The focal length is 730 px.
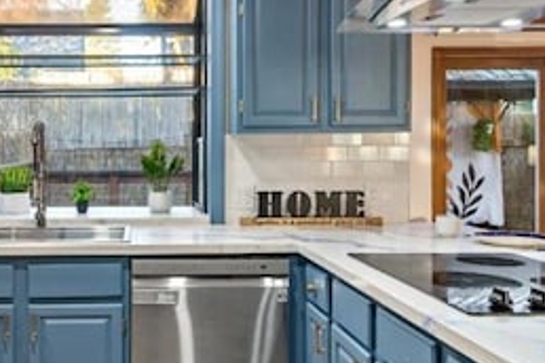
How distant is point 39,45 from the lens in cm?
367

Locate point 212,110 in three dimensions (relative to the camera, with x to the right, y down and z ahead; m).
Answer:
(-0.31, -0.35, 3.60)

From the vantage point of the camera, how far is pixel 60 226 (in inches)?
136

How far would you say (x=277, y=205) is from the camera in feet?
12.0

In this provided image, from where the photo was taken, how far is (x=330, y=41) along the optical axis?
3.41 meters

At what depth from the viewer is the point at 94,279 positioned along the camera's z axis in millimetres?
2873

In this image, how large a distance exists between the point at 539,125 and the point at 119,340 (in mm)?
2376

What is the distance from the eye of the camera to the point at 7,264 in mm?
2794

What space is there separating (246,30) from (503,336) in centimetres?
210

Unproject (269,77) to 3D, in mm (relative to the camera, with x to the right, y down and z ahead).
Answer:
(-26, -481, 3378)

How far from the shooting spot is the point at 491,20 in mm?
2651

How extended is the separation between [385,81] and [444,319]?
1.91 meters

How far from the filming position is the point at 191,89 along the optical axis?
374cm

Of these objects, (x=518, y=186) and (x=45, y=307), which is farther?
(x=518, y=186)

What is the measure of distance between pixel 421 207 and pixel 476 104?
1.96 ft

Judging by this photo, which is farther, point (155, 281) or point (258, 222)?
point (258, 222)

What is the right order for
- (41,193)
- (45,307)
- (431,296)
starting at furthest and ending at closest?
(41,193)
(45,307)
(431,296)

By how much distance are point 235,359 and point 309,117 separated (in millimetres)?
1152

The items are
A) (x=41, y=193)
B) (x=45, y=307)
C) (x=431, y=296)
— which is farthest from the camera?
(x=41, y=193)

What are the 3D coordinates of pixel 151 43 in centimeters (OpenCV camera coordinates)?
(-64, -73, 377)

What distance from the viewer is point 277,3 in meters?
3.37

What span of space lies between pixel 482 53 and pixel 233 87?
49.4 inches
